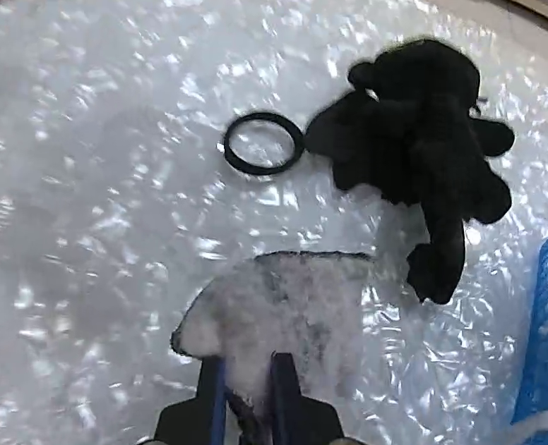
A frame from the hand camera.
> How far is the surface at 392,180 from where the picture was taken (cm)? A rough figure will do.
~23 centimeters.
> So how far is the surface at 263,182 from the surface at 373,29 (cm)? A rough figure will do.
~18 centimeters.
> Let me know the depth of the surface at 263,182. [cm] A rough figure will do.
~24 centimeters.
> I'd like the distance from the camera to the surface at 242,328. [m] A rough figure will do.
~0.11 meters.
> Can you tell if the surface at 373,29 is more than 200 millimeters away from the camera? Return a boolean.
True
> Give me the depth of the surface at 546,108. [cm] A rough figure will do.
~31 centimeters.
